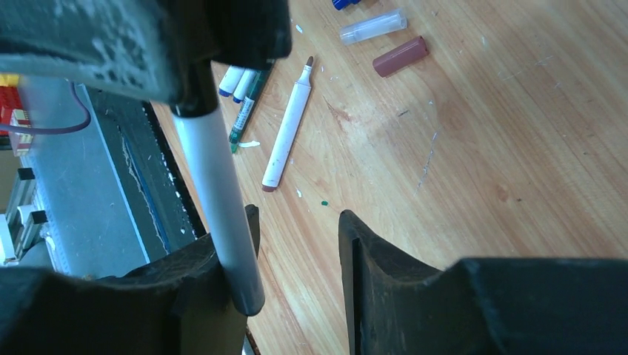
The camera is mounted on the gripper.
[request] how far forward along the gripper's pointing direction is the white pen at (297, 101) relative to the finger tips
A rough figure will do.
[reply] 11 cm
